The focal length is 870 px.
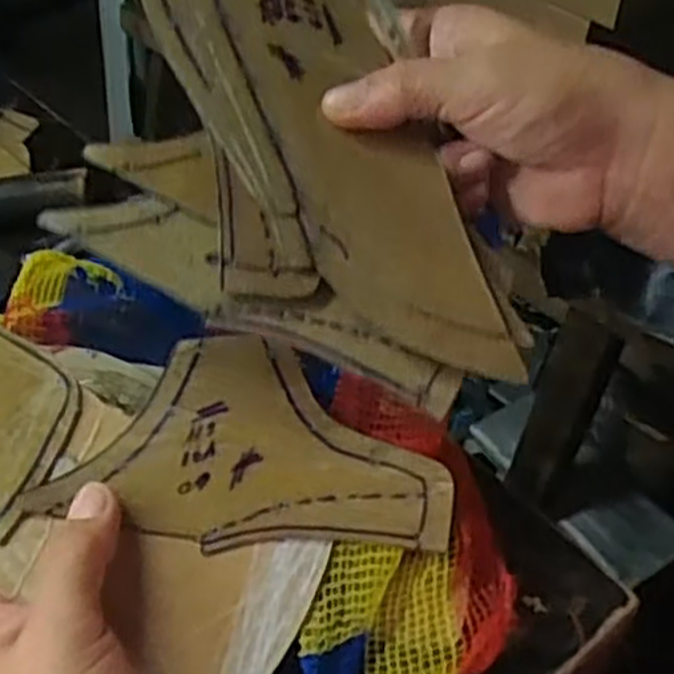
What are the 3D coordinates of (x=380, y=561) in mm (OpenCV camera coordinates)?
(15, 76, 293)

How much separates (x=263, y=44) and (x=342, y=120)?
1.65 inches

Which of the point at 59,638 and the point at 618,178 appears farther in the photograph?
the point at 618,178

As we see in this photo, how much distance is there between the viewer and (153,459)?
294 millimetres

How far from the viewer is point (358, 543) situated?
0.293 m

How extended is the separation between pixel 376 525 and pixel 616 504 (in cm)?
63.7

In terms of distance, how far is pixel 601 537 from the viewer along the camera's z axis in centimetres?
84.9

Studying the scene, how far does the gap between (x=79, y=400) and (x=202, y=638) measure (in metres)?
0.093

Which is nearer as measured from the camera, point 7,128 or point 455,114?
point 455,114

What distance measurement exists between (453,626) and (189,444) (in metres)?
0.109

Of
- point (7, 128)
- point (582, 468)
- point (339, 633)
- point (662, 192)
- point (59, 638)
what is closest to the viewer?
point (59, 638)

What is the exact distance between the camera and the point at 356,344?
0.962ft

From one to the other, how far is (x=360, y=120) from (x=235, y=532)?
5.89 inches

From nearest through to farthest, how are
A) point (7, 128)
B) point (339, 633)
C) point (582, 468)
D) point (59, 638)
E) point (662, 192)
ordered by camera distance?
point (59, 638), point (339, 633), point (662, 192), point (7, 128), point (582, 468)

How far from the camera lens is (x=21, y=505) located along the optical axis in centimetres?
27.7

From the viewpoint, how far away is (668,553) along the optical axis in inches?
33.10

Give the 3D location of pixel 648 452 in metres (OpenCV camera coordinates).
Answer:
(0.349, 0.132, 1.004)

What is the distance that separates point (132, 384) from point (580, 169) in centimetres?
20.0

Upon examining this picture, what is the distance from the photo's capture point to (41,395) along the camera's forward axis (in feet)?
0.976

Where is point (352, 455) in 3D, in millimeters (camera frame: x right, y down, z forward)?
(5, 42, 305)

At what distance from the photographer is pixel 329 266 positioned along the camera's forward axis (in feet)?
0.977

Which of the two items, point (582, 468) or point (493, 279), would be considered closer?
point (493, 279)

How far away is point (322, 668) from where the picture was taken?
0.274 m
